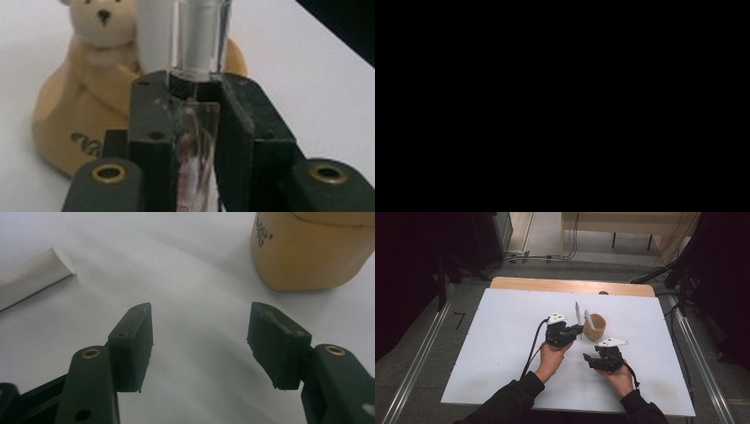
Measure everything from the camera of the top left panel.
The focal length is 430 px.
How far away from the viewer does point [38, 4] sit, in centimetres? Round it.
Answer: Approximately 29 centimetres.
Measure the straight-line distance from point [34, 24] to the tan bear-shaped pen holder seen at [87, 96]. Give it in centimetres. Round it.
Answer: I get 13 centimetres.
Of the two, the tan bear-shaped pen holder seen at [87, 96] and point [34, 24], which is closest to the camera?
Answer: Going with the tan bear-shaped pen holder seen at [87, 96].
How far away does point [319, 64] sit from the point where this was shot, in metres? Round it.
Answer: Looks like 0.40 metres.
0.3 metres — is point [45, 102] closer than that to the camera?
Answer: Yes
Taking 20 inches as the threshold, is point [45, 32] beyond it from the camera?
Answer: No
